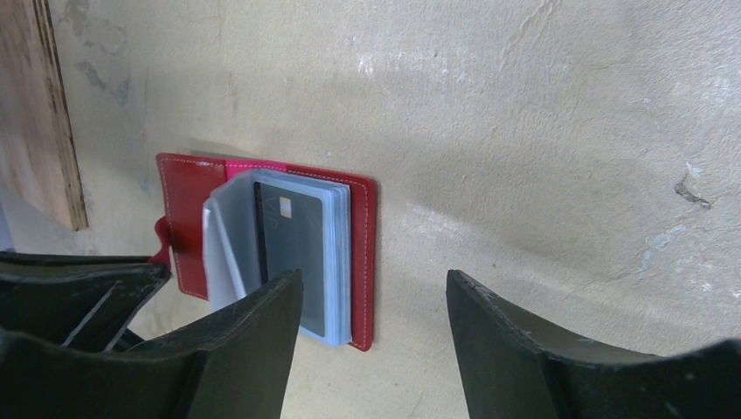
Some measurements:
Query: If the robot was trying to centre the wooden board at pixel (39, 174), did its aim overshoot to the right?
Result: Yes
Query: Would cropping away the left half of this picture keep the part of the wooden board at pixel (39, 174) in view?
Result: No
